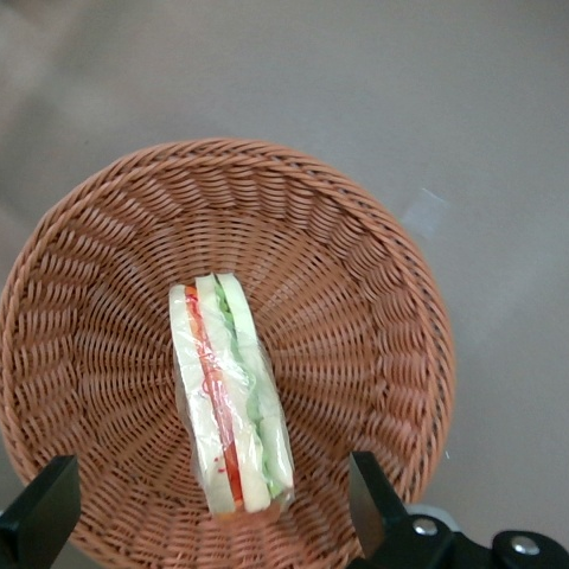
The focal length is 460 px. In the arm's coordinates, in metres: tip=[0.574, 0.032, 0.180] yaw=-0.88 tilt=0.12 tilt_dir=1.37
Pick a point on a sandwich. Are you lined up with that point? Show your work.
Sandwich: pixel (224, 397)
Where the gripper would land: (235, 373)
Error right in the picture ≈ -0.005 m
Error up in the picture ≈ -0.011 m
Picture right, in the arm's axes = (cos(yaw), sin(yaw)) = (cos(-0.88), sin(-0.88)) = (0.637, -0.771)
Picture up, in the arm's axes = (-sin(yaw), cos(yaw)) = (0.771, 0.637)
Move = error right · picture right + error up · picture up = -0.005 · (0.637, -0.771) + (-0.011) · (0.771, 0.637) = (-0.012, -0.003) m
Goal = tip + move = (0.574, 0.032) + (-0.012, -0.003) = (0.562, 0.029) m
Distance to move = √((-0.012)² + (-0.003)²) = 0.012 m
Lined up (within 0.02 m)? 0.012 < 0.02, so yes
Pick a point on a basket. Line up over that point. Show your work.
Basket: pixel (101, 260)
Where the gripper would land: (235, 373)
Error right in the picture ≈ -0.103 m
Error up in the picture ≈ 0.063 m
Picture right, in the arm's axes = (cos(yaw), sin(yaw)) = (cos(-0.88), sin(-0.88)) = (0.637, -0.771)
Picture up, in the arm's axes = (-sin(yaw), cos(yaw)) = (0.771, 0.637)
Move = error right · picture right + error up · picture up = -0.103 · (0.637, -0.771) + 0.063 · (0.771, 0.637) = (-0.017, 0.120) m
Goal = tip + move = (0.574, 0.032) + (-0.017, 0.120) = (0.557, 0.152) m
Distance to move = √((-0.017)² + 0.120²) = 0.121 m
Lined up already (within 0.02 m)? 0.121 ≥ 0.02, so no
